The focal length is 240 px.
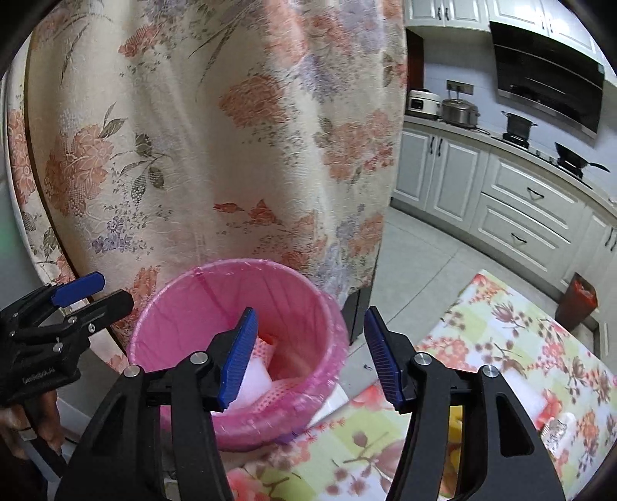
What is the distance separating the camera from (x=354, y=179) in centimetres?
42.6

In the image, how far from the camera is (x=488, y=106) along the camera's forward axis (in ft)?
3.929

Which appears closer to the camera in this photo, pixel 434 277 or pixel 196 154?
pixel 196 154

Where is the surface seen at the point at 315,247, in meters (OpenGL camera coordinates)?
(0.009, 0.012, -0.389)

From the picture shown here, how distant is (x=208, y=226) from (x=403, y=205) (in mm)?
1786

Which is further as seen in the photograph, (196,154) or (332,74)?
(332,74)

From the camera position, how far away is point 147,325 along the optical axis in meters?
0.234

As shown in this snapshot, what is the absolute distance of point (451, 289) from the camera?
3.759ft

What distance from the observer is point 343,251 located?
50.5 centimetres

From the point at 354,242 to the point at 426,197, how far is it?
4.479 ft

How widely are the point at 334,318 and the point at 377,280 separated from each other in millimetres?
1067

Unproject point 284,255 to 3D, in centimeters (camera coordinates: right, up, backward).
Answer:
(-3.9, -0.1, -36.9)

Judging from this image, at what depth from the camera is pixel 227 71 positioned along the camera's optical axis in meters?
0.203

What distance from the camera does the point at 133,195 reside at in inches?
8.45

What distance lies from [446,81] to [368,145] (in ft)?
6.295

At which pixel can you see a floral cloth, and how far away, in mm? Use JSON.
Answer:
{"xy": [501, 347], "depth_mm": 248}

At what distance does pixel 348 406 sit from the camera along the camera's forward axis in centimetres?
22.4

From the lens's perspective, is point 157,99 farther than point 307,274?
No
